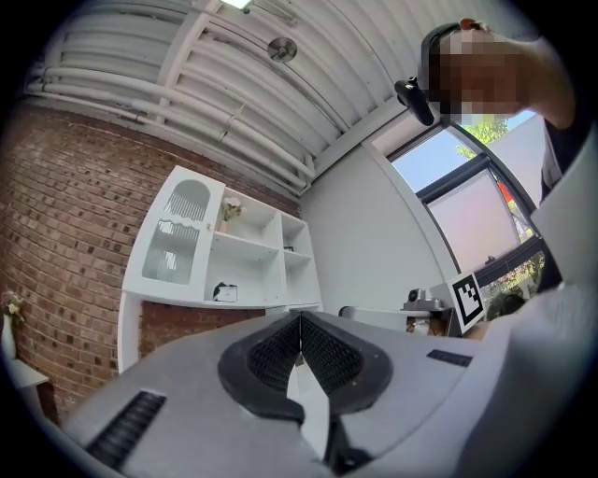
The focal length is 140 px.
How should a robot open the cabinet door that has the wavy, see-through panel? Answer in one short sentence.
Pull it gently by its edge or knob, without pressing on the see-through panel.
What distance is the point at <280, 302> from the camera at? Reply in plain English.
Looks like 2.5ft.
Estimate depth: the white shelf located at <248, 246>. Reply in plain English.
Close to 2.6ft.
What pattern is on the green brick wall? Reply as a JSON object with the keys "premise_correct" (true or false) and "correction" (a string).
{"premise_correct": false, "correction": "The brick wall is reddish-brown, not green."}
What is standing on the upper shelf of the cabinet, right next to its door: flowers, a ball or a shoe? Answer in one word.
Flowers
